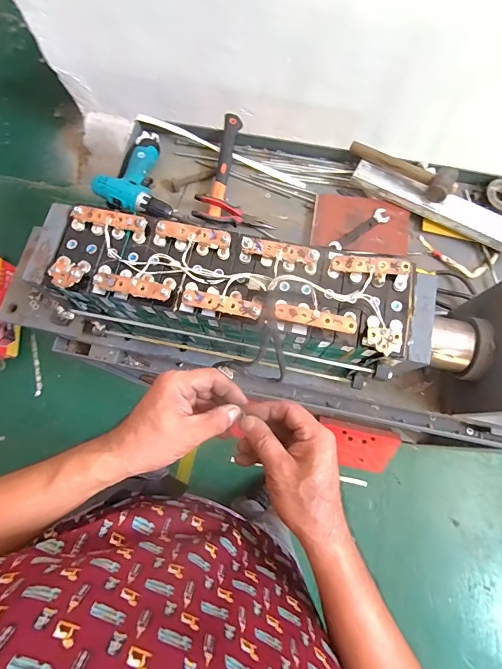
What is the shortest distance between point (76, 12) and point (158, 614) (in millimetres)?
1709

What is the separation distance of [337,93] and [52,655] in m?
1.508

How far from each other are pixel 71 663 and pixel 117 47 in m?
1.734

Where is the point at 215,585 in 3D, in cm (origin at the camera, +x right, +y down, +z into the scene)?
(-2.7, 19.3, 30.1)

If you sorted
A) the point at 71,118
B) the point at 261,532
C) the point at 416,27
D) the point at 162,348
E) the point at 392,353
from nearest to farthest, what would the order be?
1. the point at 261,532
2. the point at 392,353
3. the point at 162,348
4. the point at 416,27
5. the point at 71,118

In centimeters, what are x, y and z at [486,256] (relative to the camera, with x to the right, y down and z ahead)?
(52.8, -17.6, 83.7)

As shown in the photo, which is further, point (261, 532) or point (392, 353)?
point (392, 353)

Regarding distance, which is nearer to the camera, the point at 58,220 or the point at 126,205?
the point at 58,220

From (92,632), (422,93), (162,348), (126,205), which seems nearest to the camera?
(92,632)

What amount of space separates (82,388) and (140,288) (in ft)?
3.710

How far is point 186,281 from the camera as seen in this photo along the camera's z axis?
0.519 m

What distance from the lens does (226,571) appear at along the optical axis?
32.6 cm

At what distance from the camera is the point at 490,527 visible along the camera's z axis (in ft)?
4.497

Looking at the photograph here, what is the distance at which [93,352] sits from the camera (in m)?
0.756

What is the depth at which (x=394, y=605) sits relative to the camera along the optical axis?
129.9cm

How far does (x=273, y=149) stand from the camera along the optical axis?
36.32 inches

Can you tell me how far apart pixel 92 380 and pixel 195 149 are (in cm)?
98.5

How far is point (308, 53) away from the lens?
123.2 centimetres

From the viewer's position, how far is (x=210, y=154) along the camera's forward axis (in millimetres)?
912

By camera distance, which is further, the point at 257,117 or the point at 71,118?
the point at 71,118

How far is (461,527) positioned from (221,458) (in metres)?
0.880

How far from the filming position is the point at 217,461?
4.327 ft

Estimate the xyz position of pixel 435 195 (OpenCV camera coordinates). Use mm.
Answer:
(397, -302, 797)
